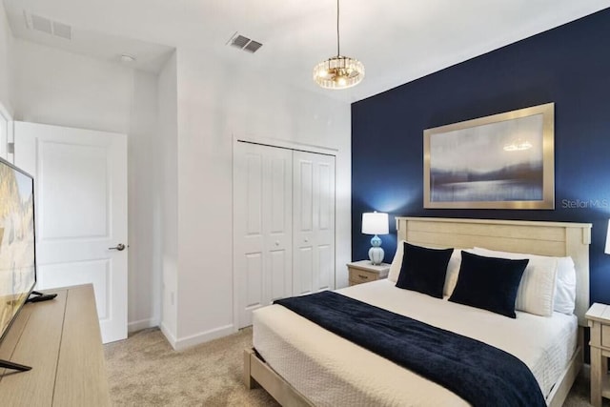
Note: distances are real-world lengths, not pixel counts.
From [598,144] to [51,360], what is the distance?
3.58 m

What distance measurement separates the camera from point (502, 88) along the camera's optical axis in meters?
2.87

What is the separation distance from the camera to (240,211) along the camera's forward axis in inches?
130

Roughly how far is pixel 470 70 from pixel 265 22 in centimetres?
208

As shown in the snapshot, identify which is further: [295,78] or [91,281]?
[295,78]

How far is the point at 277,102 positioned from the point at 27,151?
241 centimetres

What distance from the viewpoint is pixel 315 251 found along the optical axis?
4.01 meters

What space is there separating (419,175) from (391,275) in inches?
48.3

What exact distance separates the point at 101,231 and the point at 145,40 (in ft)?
6.01

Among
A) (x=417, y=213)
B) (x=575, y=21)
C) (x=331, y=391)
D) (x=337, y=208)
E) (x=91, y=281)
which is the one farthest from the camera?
(x=337, y=208)

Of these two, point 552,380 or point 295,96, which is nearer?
point 552,380

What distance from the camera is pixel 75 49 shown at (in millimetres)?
2896

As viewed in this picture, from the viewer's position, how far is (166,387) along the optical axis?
2254 mm

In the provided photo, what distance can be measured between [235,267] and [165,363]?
104 centimetres

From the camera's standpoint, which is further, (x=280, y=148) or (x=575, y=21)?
(x=280, y=148)

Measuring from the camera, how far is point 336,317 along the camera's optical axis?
2.01 meters

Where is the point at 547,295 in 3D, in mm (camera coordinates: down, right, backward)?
(648, 1717, -2170)

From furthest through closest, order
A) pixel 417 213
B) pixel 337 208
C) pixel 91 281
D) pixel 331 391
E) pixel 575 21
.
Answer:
pixel 337 208
pixel 417 213
pixel 91 281
pixel 575 21
pixel 331 391

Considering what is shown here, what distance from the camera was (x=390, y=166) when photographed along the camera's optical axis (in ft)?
12.6

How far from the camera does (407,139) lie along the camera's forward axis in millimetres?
3670

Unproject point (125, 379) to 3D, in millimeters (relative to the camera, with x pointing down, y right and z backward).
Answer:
(1354, -1379, -2354)

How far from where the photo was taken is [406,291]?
2725 mm

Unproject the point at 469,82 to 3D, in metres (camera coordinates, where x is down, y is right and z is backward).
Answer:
(-1.22, 1.66, -3.10)
